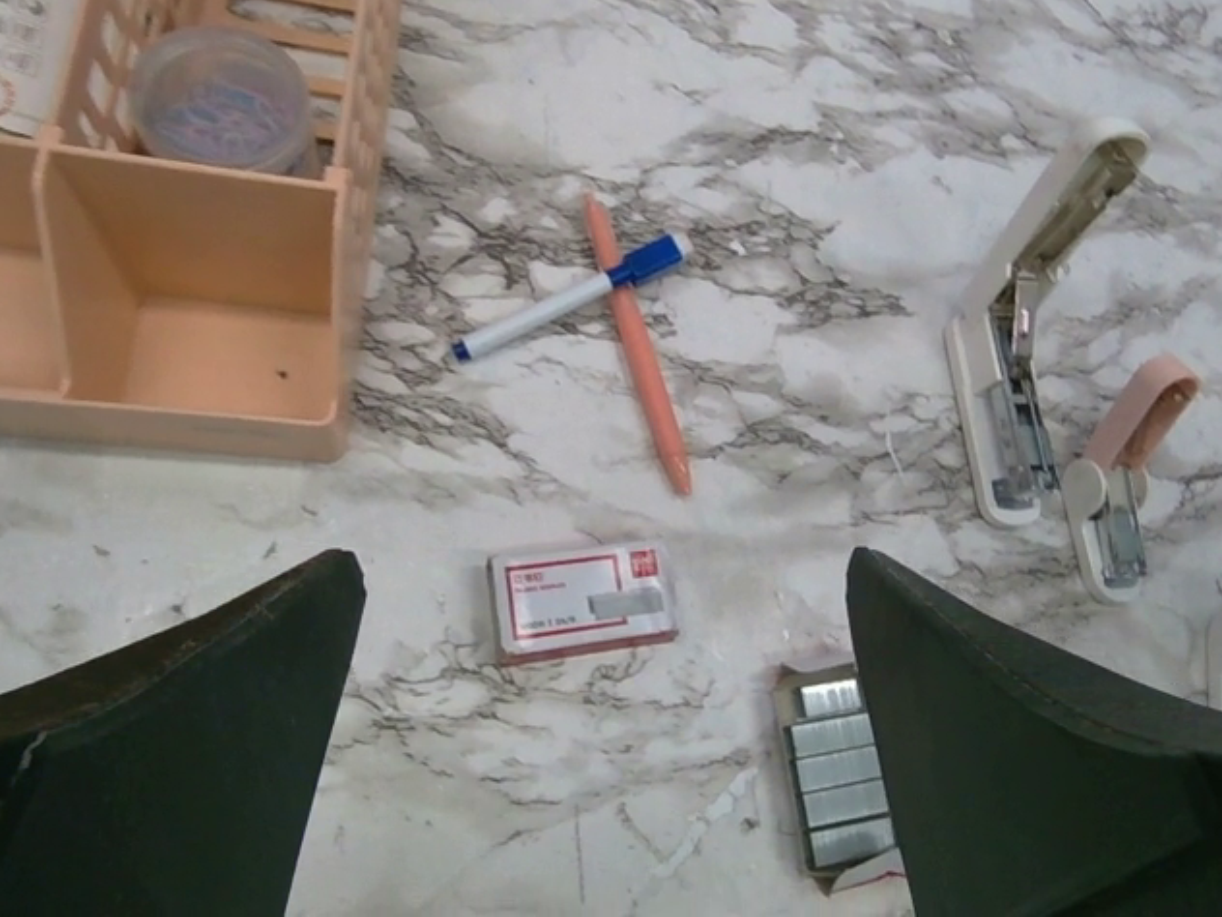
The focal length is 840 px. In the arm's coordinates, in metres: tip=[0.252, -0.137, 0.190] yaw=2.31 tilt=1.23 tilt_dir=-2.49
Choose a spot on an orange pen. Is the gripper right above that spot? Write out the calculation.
Orange pen: pixel (642, 347)
Where the gripper would land: (503, 668)
Offset right in the image ≈ 0.051 m
Offset up in the image ≈ 0.133 m
Image right, in the arm's axes = (cos(yaw), sin(yaw)) = (cos(2.31), sin(2.31)) = (-0.674, 0.739)
Image up, in the arm's axes = (-sin(yaw), cos(yaw)) = (-0.739, -0.674)
Move = offset right × image right + offset up × image up = 0.051 × (-0.674, 0.739) + 0.133 × (-0.739, -0.674) = (-0.133, -0.052) m
Goal = tip + move = (0.252, -0.137) + (-0.133, -0.052) = (0.119, -0.189) m
Distance to move = √((-0.133)² + (-0.052)²) = 0.143 m
Lined up (within 0.02 m)? 0.143 ≥ 0.02, so no
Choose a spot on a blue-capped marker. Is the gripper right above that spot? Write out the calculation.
Blue-capped marker: pixel (569, 300)
Where the gripper would land: (503, 668)
Offset right in the image ≈ 0.019 m
Offset up in the image ≈ 0.148 m
Image right, in the arm's axes = (cos(yaw), sin(yaw)) = (cos(2.31), sin(2.31)) = (-0.674, 0.739)
Image up, in the arm's axes = (-sin(yaw), cos(yaw)) = (-0.739, -0.674)
Move = offset right × image right + offset up × image up = 0.019 × (-0.674, 0.739) + 0.148 × (-0.739, -0.674) = (-0.122, -0.086) m
Goal = tip + move = (0.252, -0.137) + (-0.122, -0.086) = (0.130, -0.223) m
Distance to move = √((-0.122)² + (-0.086)²) = 0.149 m
Lined up (within 0.02 m)? 0.149 ≥ 0.02, so no
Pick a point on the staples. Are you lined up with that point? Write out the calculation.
Staples: pixel (834, 772)
Where the gripper would land: (503, 668)
Offset right in the image ≈ 0.128 m
Offset up in the image ≈ -0.037 m
Image right, in the arm's axes = (cos(yaw), sin(yaw)) = (cos(2.31), sin(2.31)) = (-0.674, 0.739)
Image up, in the arm's axes = (-sin(yaw), cos(yaw)) = (-0.739, -0.674)
Move = offset right × image right + offset up × image up = 0.128 × (-0.674, 0.739) + (-0.037) × (-0.739, -0.674) = (-0.059, 0.120) m
Goal = tip + move = (0.252, -0.137) + (-0.059, 0.120) = (0.193, -0.017) m
Distance to move = √((-0.059)² + 0.120²) = 0.134 m
Lined up (within 0.02 m)? 0.134 ≥ 0.02, so no
